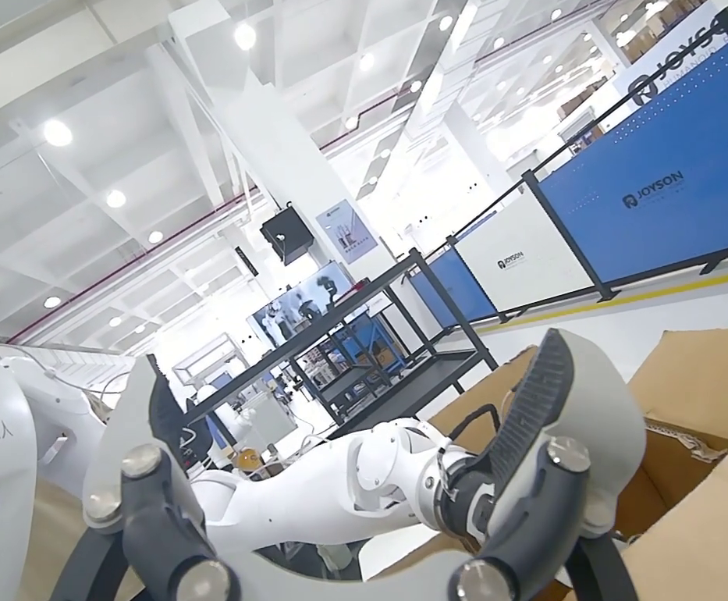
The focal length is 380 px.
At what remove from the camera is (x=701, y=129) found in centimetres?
187.3

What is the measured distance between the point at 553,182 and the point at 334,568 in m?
2.842

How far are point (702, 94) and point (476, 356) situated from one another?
6.400 feet

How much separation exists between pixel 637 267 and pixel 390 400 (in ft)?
7.853

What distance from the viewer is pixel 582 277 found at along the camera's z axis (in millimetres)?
2981

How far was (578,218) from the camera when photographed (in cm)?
281.9

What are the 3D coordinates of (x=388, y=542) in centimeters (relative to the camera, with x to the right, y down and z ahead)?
(4.5, 50.3, 74.2)

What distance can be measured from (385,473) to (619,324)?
257.6 cm

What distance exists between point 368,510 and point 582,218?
299.3cm

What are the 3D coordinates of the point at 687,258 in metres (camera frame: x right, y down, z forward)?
(2.034, -0.251, 2.305)

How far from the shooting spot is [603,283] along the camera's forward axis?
2.930 m

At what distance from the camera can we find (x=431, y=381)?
1103mm

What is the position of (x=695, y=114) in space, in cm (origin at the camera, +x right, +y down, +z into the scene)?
(169.3, -94.9, 185.5)

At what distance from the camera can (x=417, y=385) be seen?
1166 millimetres

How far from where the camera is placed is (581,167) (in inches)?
100.58

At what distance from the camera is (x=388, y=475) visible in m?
0.356

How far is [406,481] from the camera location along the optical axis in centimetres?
33.5

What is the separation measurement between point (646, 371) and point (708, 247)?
2.474 metres
